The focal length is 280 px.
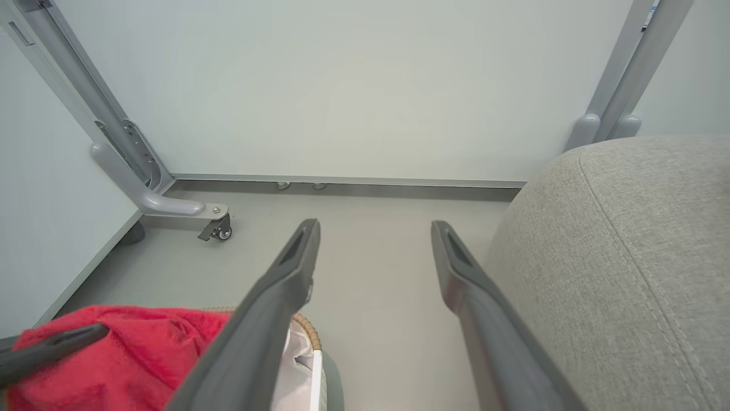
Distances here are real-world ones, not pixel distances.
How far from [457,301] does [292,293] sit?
49 mm

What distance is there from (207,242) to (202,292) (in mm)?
138

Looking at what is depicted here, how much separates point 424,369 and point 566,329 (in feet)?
0.955

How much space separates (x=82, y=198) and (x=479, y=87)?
2.501 ft

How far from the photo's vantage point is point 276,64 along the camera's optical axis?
49.6cm

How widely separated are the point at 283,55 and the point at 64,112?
411 millimetres

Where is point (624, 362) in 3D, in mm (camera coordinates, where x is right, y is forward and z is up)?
(151, 155, -92)

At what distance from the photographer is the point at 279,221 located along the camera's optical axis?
689 millimetres

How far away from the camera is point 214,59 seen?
50.3cm

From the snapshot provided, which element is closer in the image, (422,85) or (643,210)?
(643,210)

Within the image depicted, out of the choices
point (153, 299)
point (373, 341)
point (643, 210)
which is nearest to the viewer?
point (643, 210)

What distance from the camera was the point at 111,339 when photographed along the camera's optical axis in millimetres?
181

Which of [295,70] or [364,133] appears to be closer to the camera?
[295,70]

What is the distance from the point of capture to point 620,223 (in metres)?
0.198

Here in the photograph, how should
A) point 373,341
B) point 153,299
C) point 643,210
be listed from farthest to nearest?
point 153,299 > point 373,341 > point 643,210

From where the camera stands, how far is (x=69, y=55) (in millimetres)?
496

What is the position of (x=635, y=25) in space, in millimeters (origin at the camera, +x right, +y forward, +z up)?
(391, 379, 260)

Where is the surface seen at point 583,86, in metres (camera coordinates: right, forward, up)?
(0.358, 0.447, 0.195)

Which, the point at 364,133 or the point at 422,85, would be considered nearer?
the point at 422,85

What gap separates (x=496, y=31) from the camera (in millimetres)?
414

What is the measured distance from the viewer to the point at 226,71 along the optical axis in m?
0.515

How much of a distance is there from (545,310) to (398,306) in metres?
0.312

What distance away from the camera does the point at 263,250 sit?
628 mm
